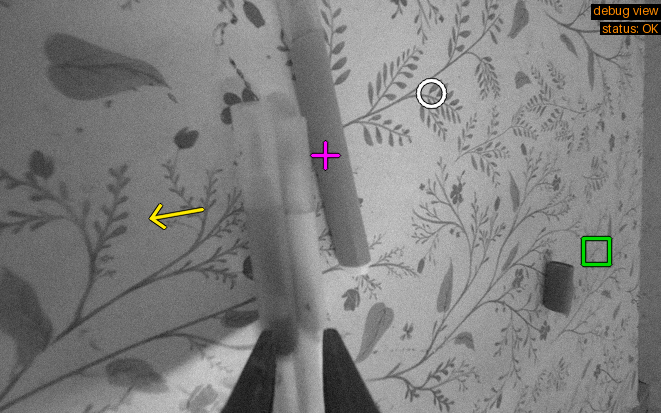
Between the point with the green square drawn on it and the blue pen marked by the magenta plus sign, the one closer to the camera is the blue pen marked by the magenta plus sign.
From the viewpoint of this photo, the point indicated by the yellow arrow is 8 cm away.
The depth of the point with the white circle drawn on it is 15 cm.
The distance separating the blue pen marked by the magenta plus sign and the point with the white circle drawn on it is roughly 9 cm.
